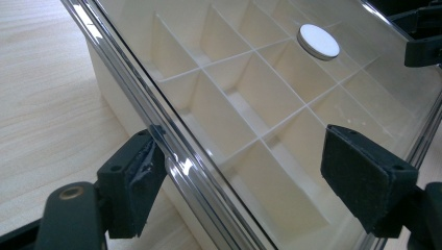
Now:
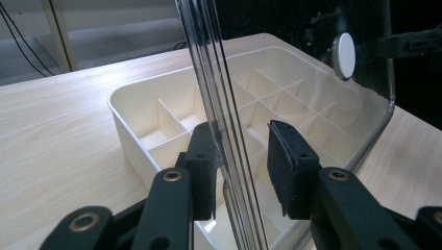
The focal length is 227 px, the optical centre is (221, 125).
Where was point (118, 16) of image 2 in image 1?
out of view
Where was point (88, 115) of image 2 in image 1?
[44, 27]
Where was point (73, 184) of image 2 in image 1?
[18, 130]
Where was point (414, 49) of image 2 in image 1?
moved
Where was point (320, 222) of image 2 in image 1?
on the gripper
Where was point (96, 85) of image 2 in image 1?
out of view
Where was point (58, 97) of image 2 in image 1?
out of view
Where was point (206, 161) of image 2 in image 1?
on the gripper
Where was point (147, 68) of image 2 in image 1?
out of view
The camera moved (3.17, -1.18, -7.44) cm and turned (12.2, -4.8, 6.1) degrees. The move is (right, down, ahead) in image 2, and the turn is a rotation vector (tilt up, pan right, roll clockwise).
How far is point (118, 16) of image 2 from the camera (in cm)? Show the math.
Same point in image 1: out of view, so can't triangulate
Depth by eye ≈ 133.0 cm
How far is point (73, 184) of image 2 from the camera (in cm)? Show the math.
Same point in image 1: (18, 130)
Lens distortion: small
Without the rotation = (18, 130) rotated by (-12.2, 4.8, -6.1) degrees = (47, 197)
Parallax in x = 47 - 73 = -26 px
Pixels from centre = 47 - 221 = -174 px
Depth = (focal length · move right - pixels from centre · move ahead) / parallax = (227 · 3.17 - (-174) · (-7.44)) / (-26) = (719.59 - 1294.56) / (-26) = -574.97 / (-26) = 22.1 cm
